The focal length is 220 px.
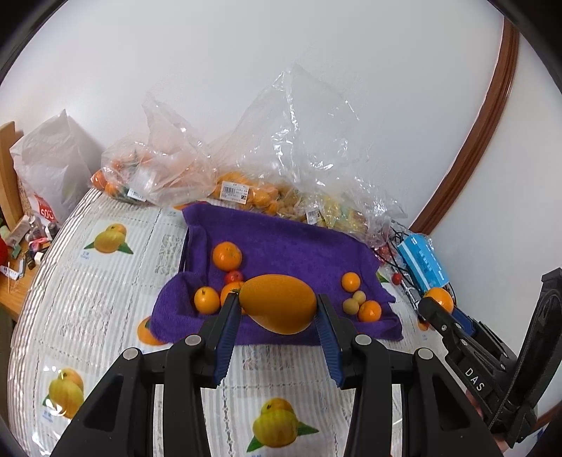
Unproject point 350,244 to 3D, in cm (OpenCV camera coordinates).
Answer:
(15.0, 0.1, 43.0)

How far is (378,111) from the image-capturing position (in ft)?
1.366

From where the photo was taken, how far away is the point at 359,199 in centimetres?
31.4

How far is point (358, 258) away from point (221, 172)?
305 millimetres

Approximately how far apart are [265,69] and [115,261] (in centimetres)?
44.5

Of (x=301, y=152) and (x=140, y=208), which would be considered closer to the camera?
(x=301, y=152)

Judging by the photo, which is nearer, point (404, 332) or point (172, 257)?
point (172, 257)

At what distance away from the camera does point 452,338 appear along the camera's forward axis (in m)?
0.116

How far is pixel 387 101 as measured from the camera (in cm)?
39.7

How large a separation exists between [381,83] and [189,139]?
449 millimetres

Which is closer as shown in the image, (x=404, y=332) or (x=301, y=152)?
(x=301, y=152)

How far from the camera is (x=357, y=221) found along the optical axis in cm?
41.1

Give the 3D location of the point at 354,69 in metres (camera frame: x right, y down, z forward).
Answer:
(0.172, -0.388, 0.342)

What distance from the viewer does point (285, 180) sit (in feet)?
0.842

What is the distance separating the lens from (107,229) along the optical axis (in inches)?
10.63

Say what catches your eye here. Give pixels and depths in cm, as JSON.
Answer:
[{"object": "purple towel", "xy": [288, 250], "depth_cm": 38.5}, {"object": "smooth orange mango", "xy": [278, 304], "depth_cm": 10.7}]

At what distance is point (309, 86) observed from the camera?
10.47 inches

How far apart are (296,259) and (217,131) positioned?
328 mm
